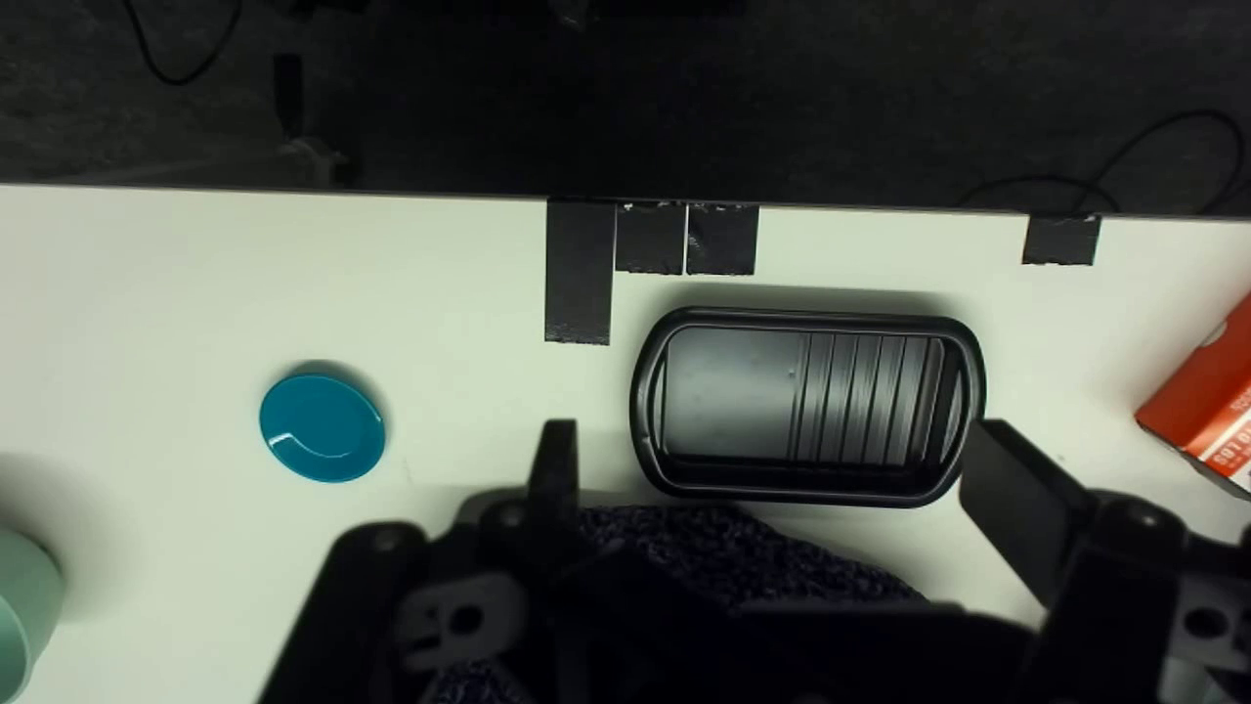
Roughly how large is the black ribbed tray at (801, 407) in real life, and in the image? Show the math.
Actual size ≈ 25.9 cm
Edges: (631, 400), (981, 414)
Size in pixels = sqrt((981 - 631)^2 + (414 - 400)^2) = 350 px
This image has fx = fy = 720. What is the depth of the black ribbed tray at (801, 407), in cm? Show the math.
Depth = focal length * actual size / size in pixels = 720 * 25.9 / 350 = 53.3 cm
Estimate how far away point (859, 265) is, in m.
0.523
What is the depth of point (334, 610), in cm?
9.3
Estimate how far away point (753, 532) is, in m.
0.569
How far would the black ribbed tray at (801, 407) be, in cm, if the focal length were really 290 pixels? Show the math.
Depth = focal length * actual size / size in pixels = 290 * 25.9 / 350 = 21.5 cm
